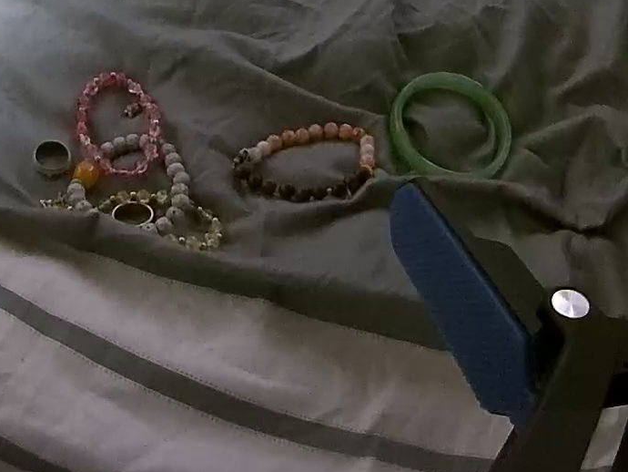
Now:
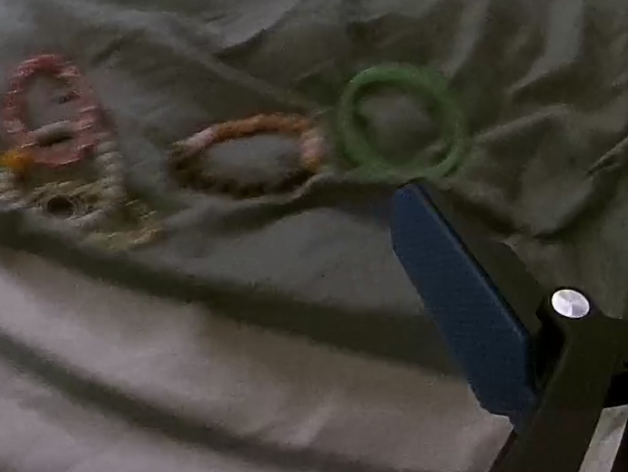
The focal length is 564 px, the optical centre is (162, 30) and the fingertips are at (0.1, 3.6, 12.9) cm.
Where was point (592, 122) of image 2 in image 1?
out of view
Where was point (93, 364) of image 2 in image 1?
[165, 357]
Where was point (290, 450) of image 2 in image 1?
[352, 435]
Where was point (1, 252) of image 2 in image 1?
[77, 256]
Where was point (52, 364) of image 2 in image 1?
[127, 358]
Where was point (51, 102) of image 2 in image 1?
[119, 118]
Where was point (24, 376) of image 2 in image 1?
[100, 370]
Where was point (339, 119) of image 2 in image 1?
[391, 126]
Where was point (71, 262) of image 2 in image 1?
[144, 264]
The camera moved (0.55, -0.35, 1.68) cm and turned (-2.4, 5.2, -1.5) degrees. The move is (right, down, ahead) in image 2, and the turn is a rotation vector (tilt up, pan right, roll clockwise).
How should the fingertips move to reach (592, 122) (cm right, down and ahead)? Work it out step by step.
In image 1: out of view, so can't triangulate
Estimated depth: about 24.7 cm
Right of the camera: about 24.2 cm
Down from the camera: about 5.2 cm
From the fingertips = (right, down, depth) - fingertips = (24.2, 5.2, 24.7) - (0.1, 3.6, 12.9) = (24.1, 1.6, 11.8) cm
Between the fingers? no
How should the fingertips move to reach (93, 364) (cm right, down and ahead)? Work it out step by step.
In image 1: (165, 357)
Lens distortion: too large to triangulate
Estimated depth: about 16.5 cm
Right of the camera: about -2.3 cm
Down from the camera: about 11.2 cm
From the fingertips = (right, down, depth) - fingertips = (-2.3, 11.2, 16.5) - (0.1, 3.6, 12.9) = (-2.4, 7.6, 3.6) cm
Between the fingers? no
